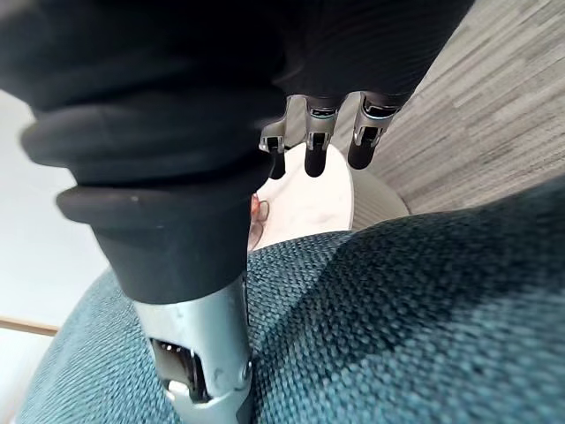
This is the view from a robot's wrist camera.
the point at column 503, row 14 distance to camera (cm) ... 74.7
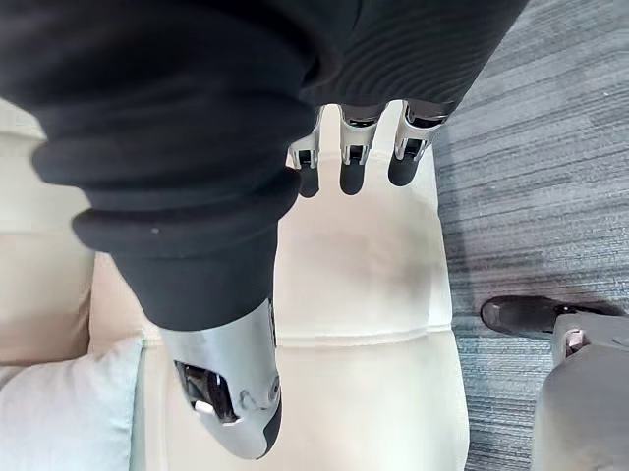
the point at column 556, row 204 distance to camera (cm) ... 50.6
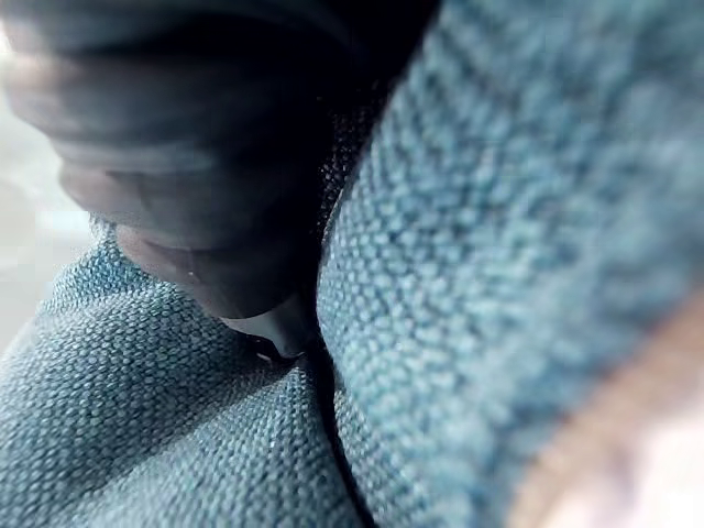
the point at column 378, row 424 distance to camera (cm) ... 5.3
